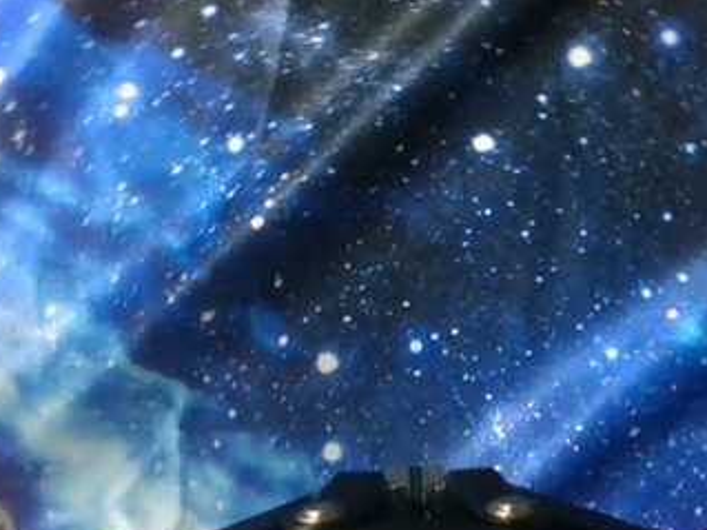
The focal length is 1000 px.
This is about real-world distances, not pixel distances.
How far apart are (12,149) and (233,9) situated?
0.367ft

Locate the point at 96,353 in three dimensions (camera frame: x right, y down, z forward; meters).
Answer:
(-0.109, 0.037, 0.442)

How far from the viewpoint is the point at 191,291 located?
43.6cm

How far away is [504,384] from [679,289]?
0.085 meters

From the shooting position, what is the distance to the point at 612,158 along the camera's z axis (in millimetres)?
420

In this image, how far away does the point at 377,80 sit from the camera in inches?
16.62

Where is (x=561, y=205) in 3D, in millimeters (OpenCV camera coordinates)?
(89, -26, 423)

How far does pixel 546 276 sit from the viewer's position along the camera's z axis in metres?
0.426

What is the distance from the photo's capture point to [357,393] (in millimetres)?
437

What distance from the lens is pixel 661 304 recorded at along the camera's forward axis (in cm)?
42.1

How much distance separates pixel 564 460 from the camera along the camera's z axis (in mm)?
429

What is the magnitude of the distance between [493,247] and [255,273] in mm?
102

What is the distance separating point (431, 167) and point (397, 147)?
0.055ft

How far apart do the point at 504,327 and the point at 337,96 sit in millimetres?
122

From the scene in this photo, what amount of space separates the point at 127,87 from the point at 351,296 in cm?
13.1

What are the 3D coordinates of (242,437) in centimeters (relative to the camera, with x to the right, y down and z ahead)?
(-4.7, 7.4, 44.2)

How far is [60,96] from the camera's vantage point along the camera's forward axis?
0.437 m

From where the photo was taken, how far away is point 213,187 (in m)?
0.435
